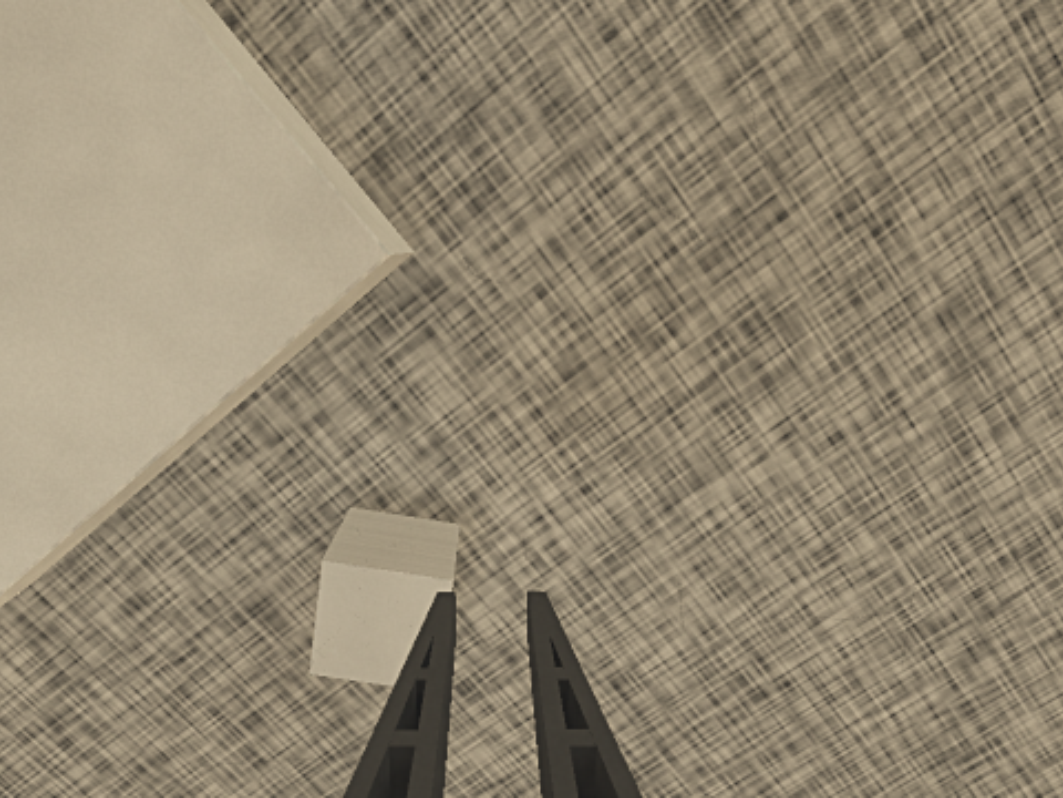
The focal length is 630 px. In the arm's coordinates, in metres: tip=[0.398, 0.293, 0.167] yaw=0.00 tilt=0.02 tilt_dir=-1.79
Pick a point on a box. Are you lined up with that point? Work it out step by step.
Box: pixel (29, 280)
Going straight down, the gripper lands at: (492, 486)
Gap right in the image ≈ -0.104 m
Gap up in the image ≈ 0.066 m
Image right, in the arm's axes = (cos(yaw), sin(yaw)) = (cos(0.00), sin(0.00)) = (1.000, 0.000)
Image up, in the arm's axes = (-sin(yaw), cos(yaw)) = (0.000, 1.000)
Move = gap right · image right + gap up · image up = -0.104 · (1.000, 0.000) + 0.066 · (0.000, 1.000) = (-0.104, 0.066) m
Goal = tip + move = (0.398, 0.293) + (-0.104, 0.066) = (0.294, 0.359) m
Distance to move = √((-0.104)² + 0.066²) = 0.123 m
Lined up (within 0.02 m)? 0.123 ≥ 0.02, so no
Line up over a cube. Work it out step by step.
Cube: pixel (379, 592)
Going straight down, the gripper lands at: (492, 486)
Gap right in the image ≈ -0.030 m
Gap up in the image ≈ -0.017 m
Image right, in the arm's axes = (cos(yaw), sin(yaw)) = (cos(0.00), sin(0.00)) = (1.000, 0.000)
Image up, in the arm's axes = (-sin(yaw), cos(yaw)) = (0.000, 1.000)
Move = gap right · image right + gap up · image up = -0.030 · (1.000, 0.000) + (-0.017) · (0.000, 1.000) = (-0.030, -0.017) m
Goal = tip + move = (0.398, 0.293) + (-0.030, -0.017) = (0.368, 0.276) m
Distance to move = √((-0.030)² + (-0.017)²) = 0.034 m
Lined up before moving (within 0.02 m)? 0.034 ≥ 0.02, so no
